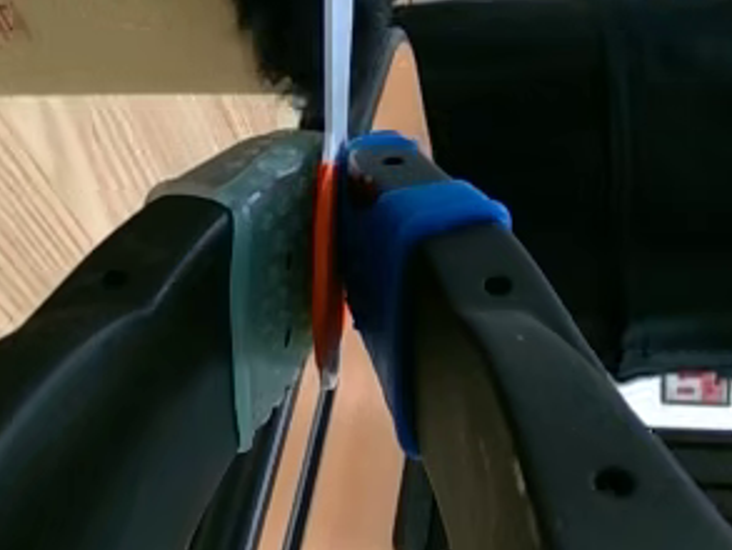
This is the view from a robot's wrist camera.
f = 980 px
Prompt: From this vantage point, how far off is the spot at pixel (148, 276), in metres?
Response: 0.085 metres or so.

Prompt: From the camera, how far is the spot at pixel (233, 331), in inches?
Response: The camera is 3.9 inches from the spot at pixel (233, 331).

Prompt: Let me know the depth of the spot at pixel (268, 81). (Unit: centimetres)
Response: 13.7 centimetres.

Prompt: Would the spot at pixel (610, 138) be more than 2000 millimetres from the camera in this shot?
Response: No

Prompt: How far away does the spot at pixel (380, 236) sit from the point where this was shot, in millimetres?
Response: Around 101 millimetres.

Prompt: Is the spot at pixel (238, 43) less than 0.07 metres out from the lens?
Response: No

